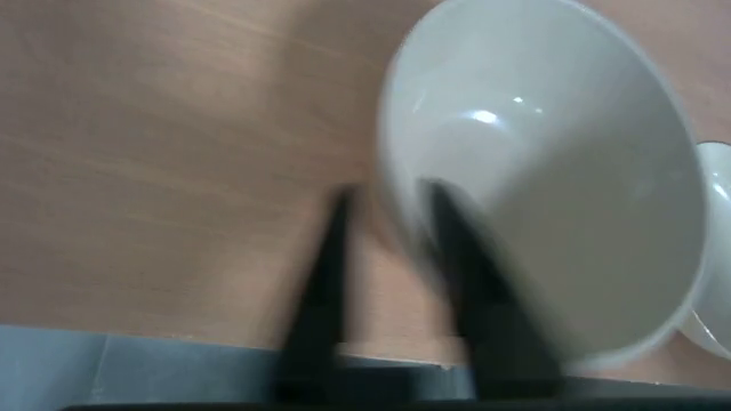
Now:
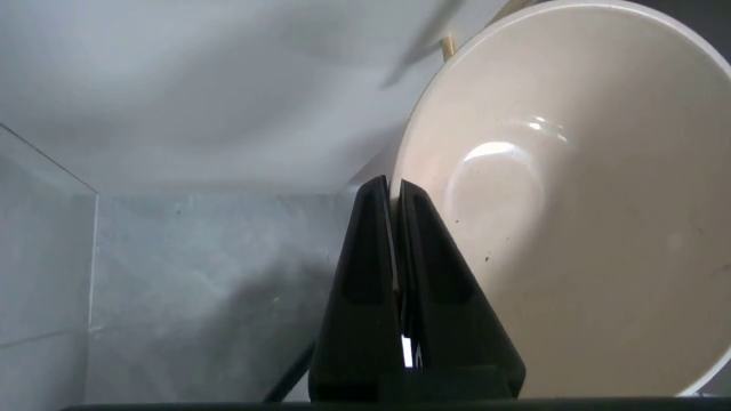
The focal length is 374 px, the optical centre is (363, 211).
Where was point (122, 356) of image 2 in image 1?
out of view
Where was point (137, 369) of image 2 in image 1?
out of view
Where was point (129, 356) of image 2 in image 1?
out of view
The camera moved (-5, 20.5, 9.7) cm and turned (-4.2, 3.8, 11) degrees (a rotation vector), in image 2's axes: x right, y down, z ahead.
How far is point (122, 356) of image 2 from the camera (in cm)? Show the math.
Match in image 1: out of view, so can't triangulate
Depth by eye: about 64.1 cm
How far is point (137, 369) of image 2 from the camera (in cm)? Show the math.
Match in image 1: out of view, so can't triangulate
Depth by eye: about 64.7 cm
